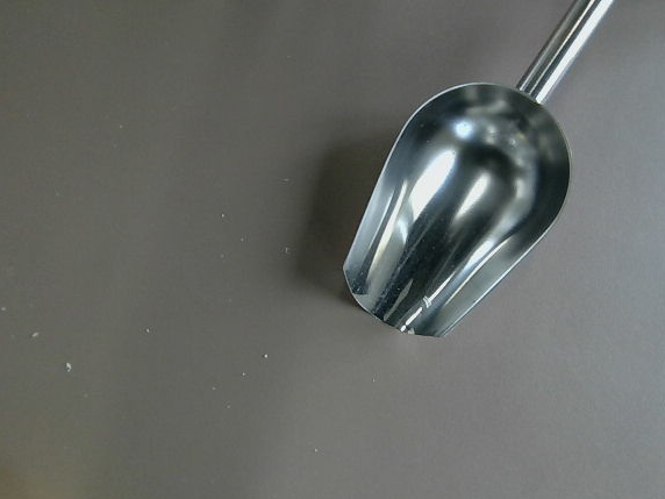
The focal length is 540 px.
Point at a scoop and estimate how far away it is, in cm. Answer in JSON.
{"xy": [470, 190], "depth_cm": 31.4}
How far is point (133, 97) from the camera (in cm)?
33.0
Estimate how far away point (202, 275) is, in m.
0.321
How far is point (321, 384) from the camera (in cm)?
31.9
